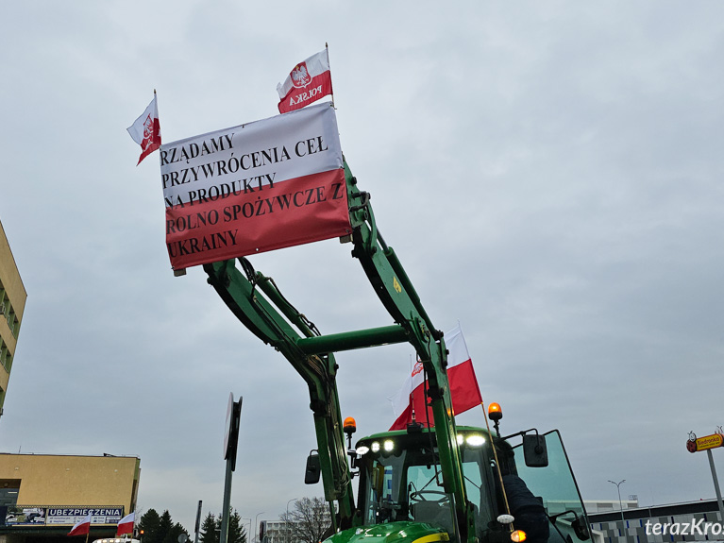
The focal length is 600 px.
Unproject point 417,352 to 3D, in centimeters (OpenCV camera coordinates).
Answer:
(61, 89, 659)

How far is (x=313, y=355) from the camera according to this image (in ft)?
24.2

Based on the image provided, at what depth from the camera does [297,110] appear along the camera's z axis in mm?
5582

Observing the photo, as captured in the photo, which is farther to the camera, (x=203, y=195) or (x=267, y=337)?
(x=267, y=337)

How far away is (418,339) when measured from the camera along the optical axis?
255 inches

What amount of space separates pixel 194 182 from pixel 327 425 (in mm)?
3347

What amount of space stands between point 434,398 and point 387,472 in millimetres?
1162

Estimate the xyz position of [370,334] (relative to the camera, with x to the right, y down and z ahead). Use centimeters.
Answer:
(10, 71, 683)

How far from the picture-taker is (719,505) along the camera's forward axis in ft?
54.0

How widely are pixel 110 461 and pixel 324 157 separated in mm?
40617

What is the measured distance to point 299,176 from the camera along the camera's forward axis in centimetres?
544

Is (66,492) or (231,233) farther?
(66,492)

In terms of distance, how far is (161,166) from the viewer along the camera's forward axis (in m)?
6.01

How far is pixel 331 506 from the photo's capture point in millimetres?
7194

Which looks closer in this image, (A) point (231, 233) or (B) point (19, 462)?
(A) point (231, 233)

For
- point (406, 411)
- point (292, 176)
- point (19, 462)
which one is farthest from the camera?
point (19, 462)

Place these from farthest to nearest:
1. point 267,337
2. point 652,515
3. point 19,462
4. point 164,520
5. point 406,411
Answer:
point 164,520 → point 19,462 → point 652,515 → point 406,411 → point 267,337

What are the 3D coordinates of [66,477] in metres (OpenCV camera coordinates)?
(-18.95, 13.20, 39.27)

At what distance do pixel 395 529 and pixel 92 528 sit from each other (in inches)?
1475

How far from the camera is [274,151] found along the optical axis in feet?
18.4

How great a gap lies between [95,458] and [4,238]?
49.8 feet

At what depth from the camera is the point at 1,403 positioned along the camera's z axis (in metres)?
39.8

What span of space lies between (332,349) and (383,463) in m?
1.46
